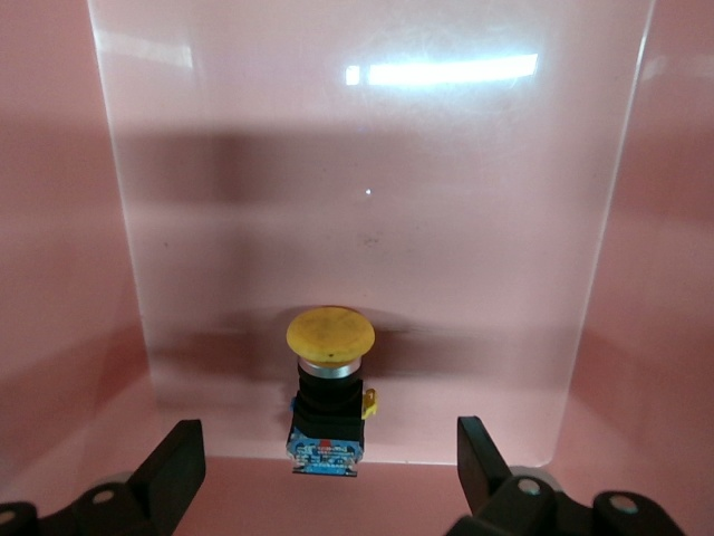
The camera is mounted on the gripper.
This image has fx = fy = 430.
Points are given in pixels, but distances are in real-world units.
The Euclidean distance from the point at (92,343) to the point at (616,72) measures 10 in.
The distance from the camera to the point at (212,142) comes out to 7 in.
As the crow flies, the point at (686,240) to the point at (212,142) is 7 in.
The nearer to the camera, of the point at (92,343) and the point at (686,240), is the point at (686,240).
The Euclidean distance from the point at (176,99) to the point at (301,323) measures 4 in.
Of the point at (404,29) and the point at (301,323), the one with the larger depth is the point at (301,323).
From the viewpoint of this photo, the point at (616,72) is 7 in away.
